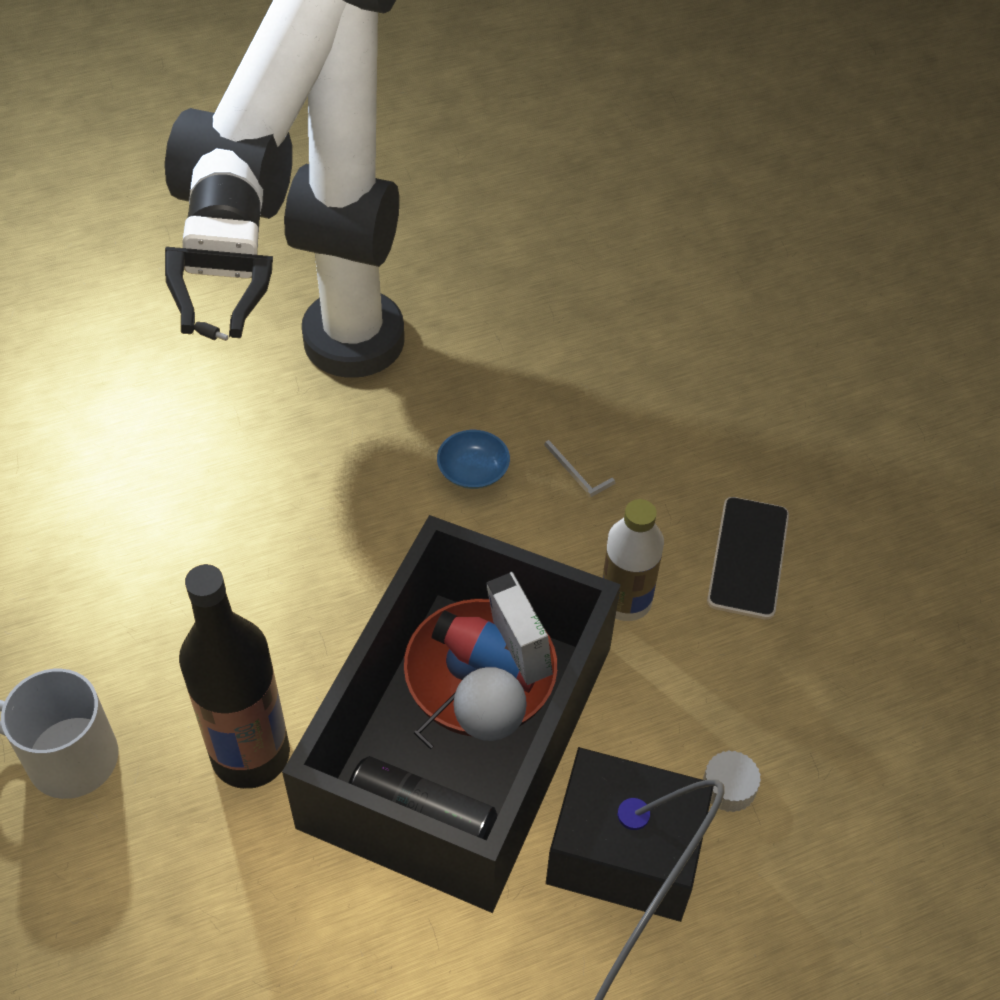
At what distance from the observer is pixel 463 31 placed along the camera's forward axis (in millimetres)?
2048

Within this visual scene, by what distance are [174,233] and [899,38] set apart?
1085 millimetres

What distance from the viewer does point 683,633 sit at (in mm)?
1447

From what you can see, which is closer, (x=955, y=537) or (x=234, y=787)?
(x=234, y=787)

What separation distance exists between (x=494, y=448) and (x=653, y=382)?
21.6cm

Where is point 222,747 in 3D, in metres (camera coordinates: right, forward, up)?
(-0.250, 1.270, -0.223)

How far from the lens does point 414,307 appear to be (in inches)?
67.53

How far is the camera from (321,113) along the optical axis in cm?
140.7

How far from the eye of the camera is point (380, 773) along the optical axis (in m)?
1.287

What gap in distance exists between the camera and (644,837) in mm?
1229

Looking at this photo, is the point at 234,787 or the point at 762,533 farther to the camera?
the point at 762,533

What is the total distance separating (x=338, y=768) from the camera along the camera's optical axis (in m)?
1.330

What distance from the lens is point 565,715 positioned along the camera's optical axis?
4.201ft

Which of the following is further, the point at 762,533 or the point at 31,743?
the point at 762,533

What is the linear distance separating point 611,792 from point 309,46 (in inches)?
29.46

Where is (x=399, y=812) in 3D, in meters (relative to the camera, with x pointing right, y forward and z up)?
(-0.085, 1.196, -0.265)

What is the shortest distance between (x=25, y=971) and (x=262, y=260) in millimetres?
664

